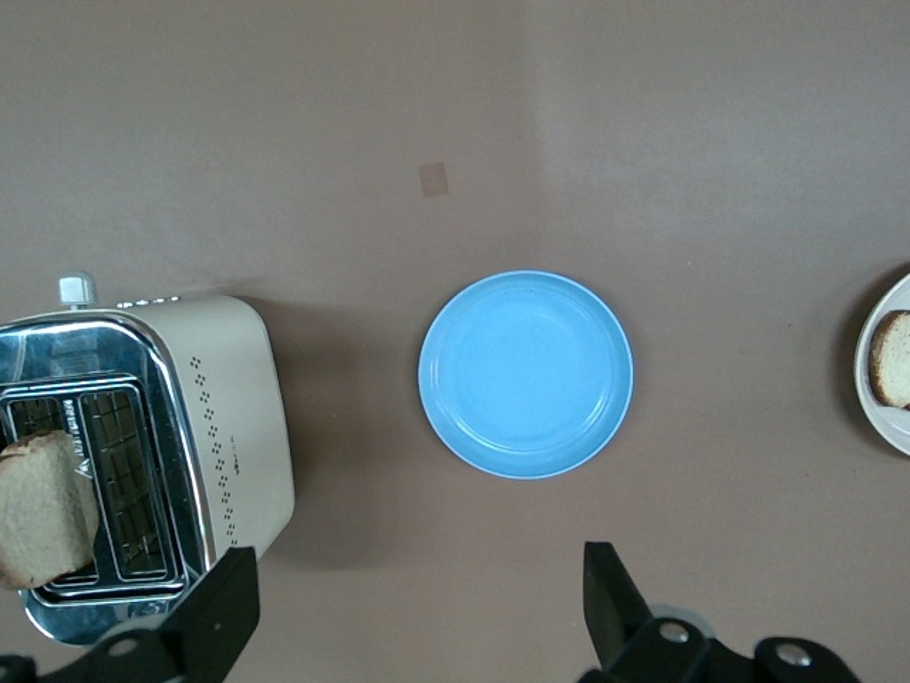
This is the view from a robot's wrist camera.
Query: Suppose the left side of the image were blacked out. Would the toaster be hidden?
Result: Yes
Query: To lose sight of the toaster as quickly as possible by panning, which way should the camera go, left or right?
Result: Right
